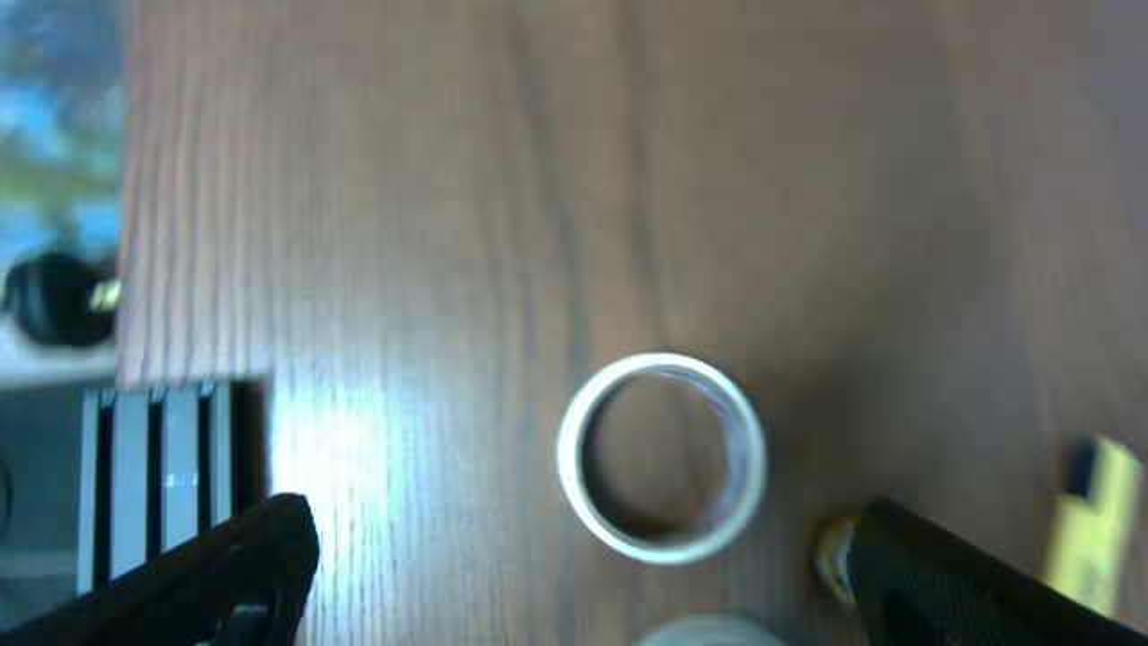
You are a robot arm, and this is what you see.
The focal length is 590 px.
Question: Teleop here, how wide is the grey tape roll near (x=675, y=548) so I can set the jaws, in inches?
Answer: approximately 3.7 inches

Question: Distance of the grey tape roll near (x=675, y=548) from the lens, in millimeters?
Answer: approximately 266 millimeters

